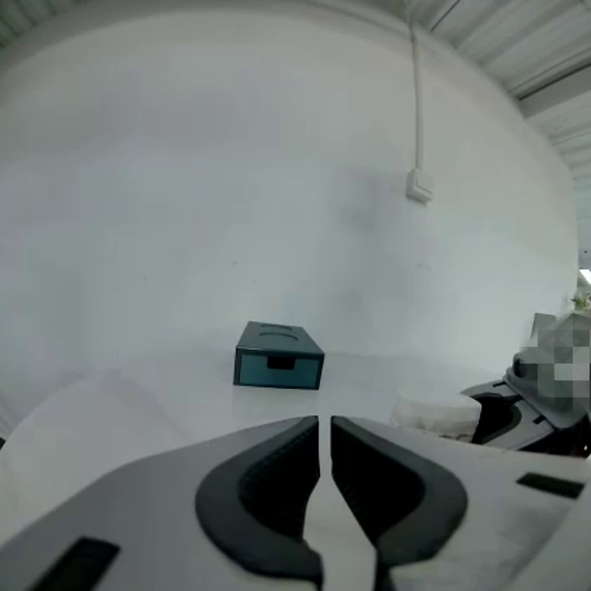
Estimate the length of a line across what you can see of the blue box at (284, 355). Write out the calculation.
Actual span ≈ 14.6 cm
Edge pixels: (236, 353), (323, 358)
Span in the image = √((323 − 236)² + (358 − 353)²) = 87 px
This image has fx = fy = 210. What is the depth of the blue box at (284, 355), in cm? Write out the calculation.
Depth = focal length × actual span / span in the image = 210 × 14.6 / 87 = 35.2 cm
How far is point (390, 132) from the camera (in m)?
0.58
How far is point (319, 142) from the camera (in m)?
0.53
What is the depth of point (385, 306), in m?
0.65
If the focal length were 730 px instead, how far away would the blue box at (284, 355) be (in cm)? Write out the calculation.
Depth = focal length × actual span / span in the image = 730 × 14.6 / 87 = 122.5 cm
